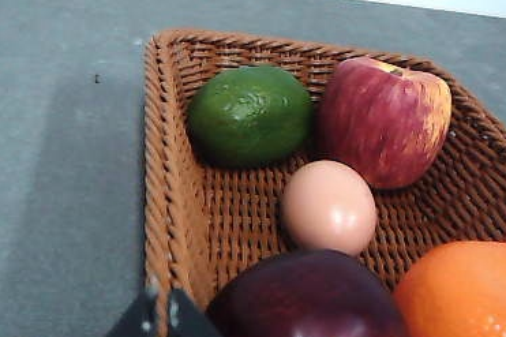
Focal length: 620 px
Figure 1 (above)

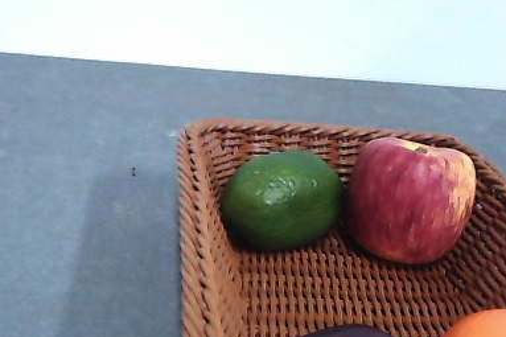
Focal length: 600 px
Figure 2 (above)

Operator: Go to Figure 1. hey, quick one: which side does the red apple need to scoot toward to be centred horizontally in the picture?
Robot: left
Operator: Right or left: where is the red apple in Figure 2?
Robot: right
